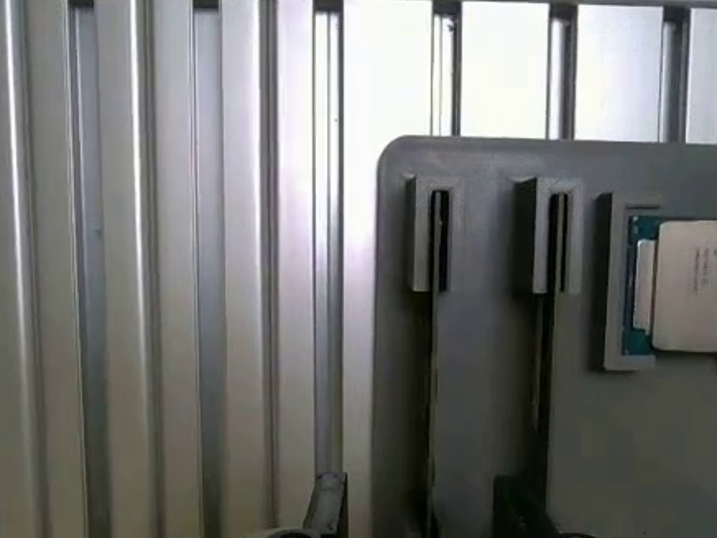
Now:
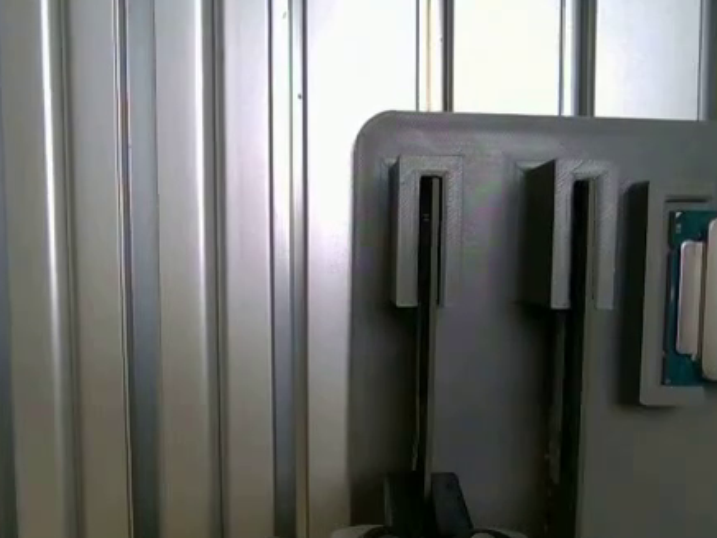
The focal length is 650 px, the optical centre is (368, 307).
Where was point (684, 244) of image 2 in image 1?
[640, 242]
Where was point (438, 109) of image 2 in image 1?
[447, 131]
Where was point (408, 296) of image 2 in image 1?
[422, 284]
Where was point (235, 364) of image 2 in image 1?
[284, 334]
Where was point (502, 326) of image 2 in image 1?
[496, 306]
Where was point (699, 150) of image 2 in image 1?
[656, 166]
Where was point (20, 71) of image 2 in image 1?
[115, 101]
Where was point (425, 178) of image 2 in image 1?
[434, 192]
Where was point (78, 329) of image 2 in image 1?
[159, 306]
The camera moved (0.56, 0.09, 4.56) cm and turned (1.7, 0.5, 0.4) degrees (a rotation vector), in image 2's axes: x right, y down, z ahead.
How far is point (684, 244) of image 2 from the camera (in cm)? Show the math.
In image 1: (640, 242)
Lens distortion: small
Without the rotation = (640, 242) rotated by (-1.7, -0.5, -0.4) degrees = (632, 260)
Disparity in x = 632 - 684 = -52 px
Pixels from centre = 632 - 368 = 264 px
Depth = (focal length · move right - pixels from centre · move ahead) / disparity = (650 · 0.56 - 264 · 4.56) / (-52) = (364 - 1203.84) / (-52) = -839.84 / (-52) = 16.2 cm
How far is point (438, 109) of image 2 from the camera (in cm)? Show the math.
In image 1: (447, 131)
Lens distortion: small
Without the rotation = (447, 131) rotated by (-1.7, -0.5, -0.4) degrees = (440, 151)
Disparity in y = 151 - 109 = 42 px
Pixels from centre = 151 - 307 = -156 px
Depth = (focal length · move down - pixels from centre · move ahead) / disparity = (650 · 0.09 - (-156) · 4.56) / 42 = (58.5 - (-711.36)) / 42 = 769.86 / 42 = 18.3 cm
